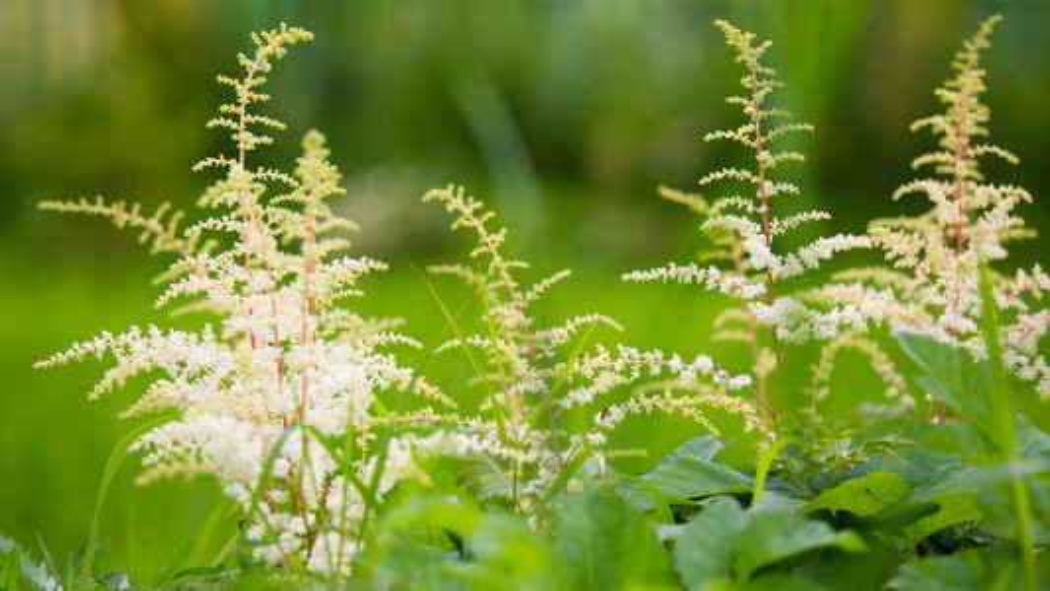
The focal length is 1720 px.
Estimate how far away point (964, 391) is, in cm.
93.6
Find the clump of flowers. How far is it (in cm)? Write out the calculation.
Pixel: (266, 345)
Edge pixels: (219, 77), (302, 566)
Apparent size = √((302 - 219)² + (566 - 77)²) = 496 px
True size ≈ 30.1 cm
Distance from the camera = focal length · true size / apparent size = 1720 · 30.1 / 496 = 104.4 cm
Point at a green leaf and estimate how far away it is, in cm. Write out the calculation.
Pixel: (690, 479)
Edge pixels: (619, 487), (753, 479)
Apparent size = √((753 - 619)² + (487 - 479)²) = 134 px
True size ≈ 8.0 cm
Distance from the camera = focal length · true size / apparent size = 1720 · 8.0 / 134 = 102.7 cm
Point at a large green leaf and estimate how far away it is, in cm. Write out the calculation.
Pixel: (785, 540)
Edge pixels: (733, 544), (859, 536)
Apparent size = √((859 - 733)² + (544 - 536)²) = 126 px
True size ≈ 6.6 cm
Distance from the camera = focal length · true size / apparent size = 1720 · 6.6 / 126 = 90.1 cm
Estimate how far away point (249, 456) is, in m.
0.955
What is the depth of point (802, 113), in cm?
113.3
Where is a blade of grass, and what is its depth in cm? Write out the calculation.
Pixel: (471, 355)
Edge pixels: (414, 266), (509, 446)
Apparent size = √((509 - 414)² + (446 - 266)²) = 204 px
True size ≈ 12.2 cm
Distance from the camera = focal length · true size / apparent size = 1720 · 12.2 / 204 = 102.9 cm
